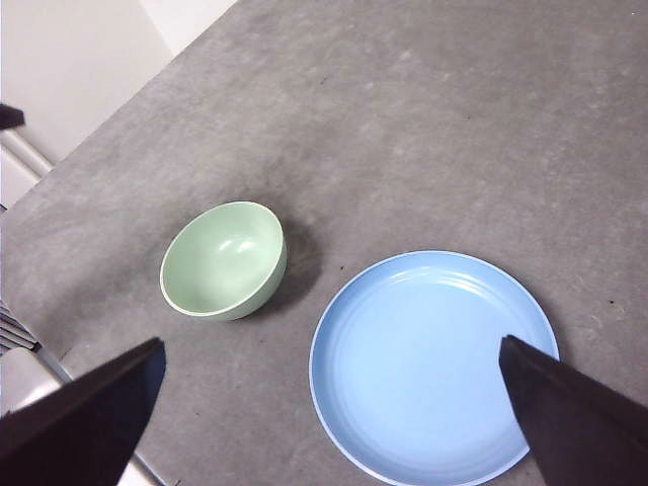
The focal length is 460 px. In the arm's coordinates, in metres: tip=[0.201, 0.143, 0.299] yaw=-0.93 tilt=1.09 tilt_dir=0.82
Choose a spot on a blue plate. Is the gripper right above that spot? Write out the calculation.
Blue plate: at (430, 366)
Going straight down, the gripper lands: below the image
Offset right in the image: about -0.003 m
Offset up in the image: about 0.112 m
Image right, in the arm's axes = (cos(yaw), sin(yaw)) = (cos(-0.93), sin(-0.93)) = (0.598, -0.802)
Image up, in the arm's axes = (-sin(yaw), cos(yaw)) = (0.802, 0.598)
Move = offset right * image right + offset up * image up = -0.003 * (0.598, -0.802) + 0.112 * (0.802, 0.598) = (0.088, 0.069) m
Target = tip + move = (0.201, 0.143) + (0.088, 0.069) = (0.289, 0.212) m
Distance to move = sqrt(0.088^2 + 0.069^2) = 0.112 m
Lined up (within 0.02 m)? 0.112 >= 0.02, so no
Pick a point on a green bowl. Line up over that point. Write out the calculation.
Green bowl: at (224, 259)
Going straight down, the gripper lands: below the image
Offset right in the image: about -0.215 m
Offset up in the image: about 0.260 m
Image right, in the arm's axes = (cos(yaw), sin(yaw)) = (cos(-0.93), sin(-0.93)) = (0.598, -0.802)
Image up, in the arm's axes = (-sin(yaw), cos(yaw)) = (0.802, 0.598)
Move = offset right * image right + offset up * image up = -0.215 * (0.598, -0.802) + 0.260 * (0.802, 0.598) = (0.080, 0.328) m
Target = tip + move = (0.201, 0.143) + (0.080, 0.328) = (0.281, 0.471) m
Distance to move = sqrt(0.080^2 + 0.328^2) = 0.338 m
Lined up before moving (within 0.02 m)? 0.338 >= 0.02, so no
